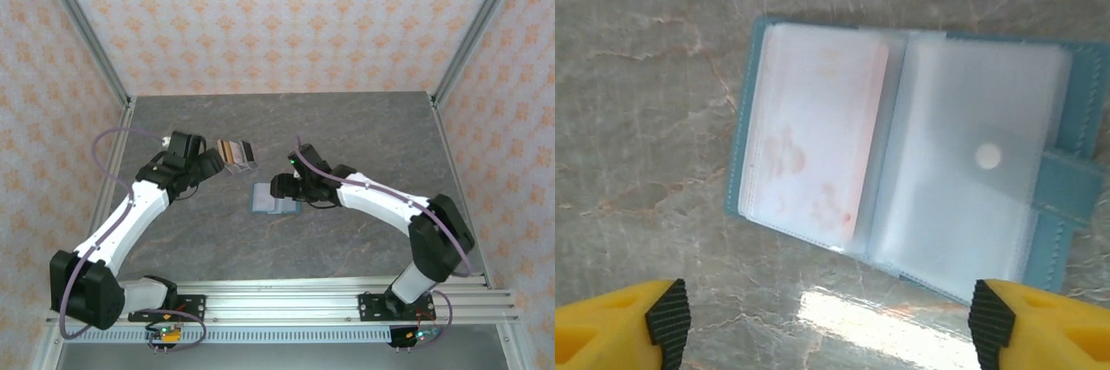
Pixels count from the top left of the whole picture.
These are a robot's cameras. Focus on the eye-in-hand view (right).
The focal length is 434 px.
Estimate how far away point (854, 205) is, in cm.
18.5
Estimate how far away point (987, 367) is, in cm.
8.5
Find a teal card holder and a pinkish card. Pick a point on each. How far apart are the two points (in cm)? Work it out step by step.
Teal card holder: pixel (911, 158), depth: about 17.4 cm
Pinkish card: pixel (812, 135), depth: about 19.3 cm
Offset in the image plane: about 4.2 cm
Depth offset = 19.3 - 17.4 = 1.9 cm
Total distance = sqrt(offset in the image plane^2 + depth offset^2) = sqrt(4.2^2 + 1.9^2) = 4.6 cm
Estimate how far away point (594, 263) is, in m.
0.285
